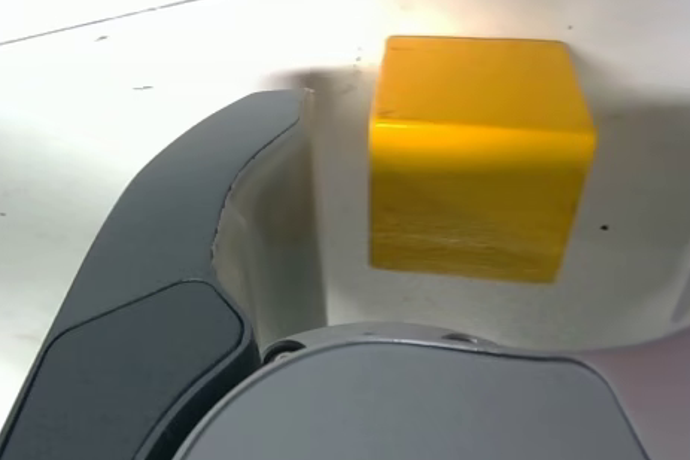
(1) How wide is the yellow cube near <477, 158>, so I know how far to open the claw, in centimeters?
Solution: Around 4.1cm across.
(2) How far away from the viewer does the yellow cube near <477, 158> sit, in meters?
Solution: Approximately 0.110m.
